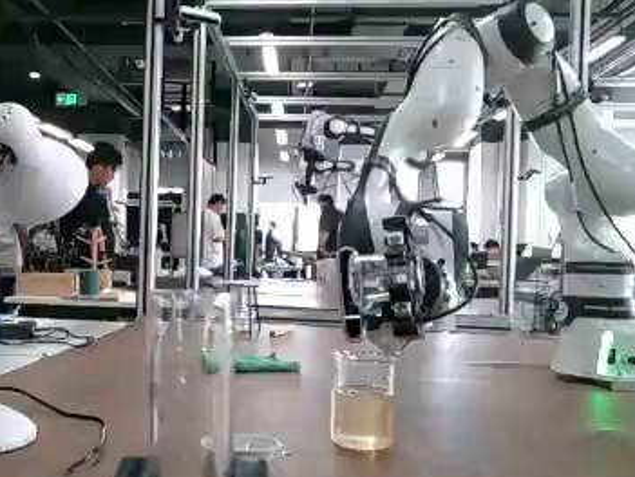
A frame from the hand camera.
How far off is the point at (634,338) from whoever took this picture?
A: 1253 millimeters
B: 1898 millimeters
-> A: 1253 millimeters
Say the depth of the point at (460,237).
A: 1805 millimeters
B: 1033 millimeters
-> B: 1033 millimeters
Estimate how far from the lens the point at (525,80) is.
A: 335 millimeters
B: 175 millimeters
C: 645 millimeters
D: 1240 millimeters
-> D: 1240 millimeters
In terms of depth, which comes first from the camera: the point at (458,65) or the point at (433,369)?
A: the point at (458,65)
B: the point at (433,369)
-> A: the point at (458,65)
